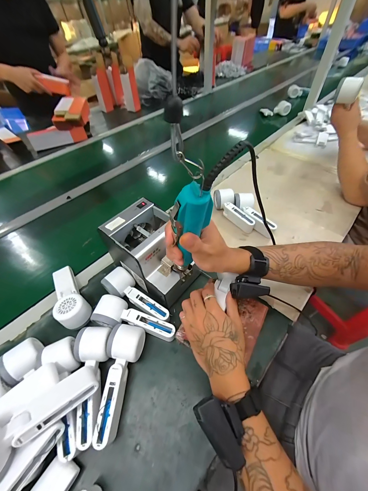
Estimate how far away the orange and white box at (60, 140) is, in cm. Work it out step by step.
Endpoints: (29, 143), (85, 130)
Actual size ≈ 26.6 cm
Apparent size = √((85 − 29)² + (143 − 130)²) = 57 px
Focal length ≈ 200 px
Depth = focal length × actual size ÷ apparent size = 200 × 26.6 ÷ 57 = 93.3 cm
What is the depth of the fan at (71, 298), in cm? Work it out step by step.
Endpoints: (52, 273), (81, 328)
Actual size ≈ 13.5 cm
Apparent size = √((81 − 52)² + (328 − 273)²) = 62 px
Depth = focal length × actual size ÷ apparent size = 200 × 13.5 ÷ 62 = 43.5 cm
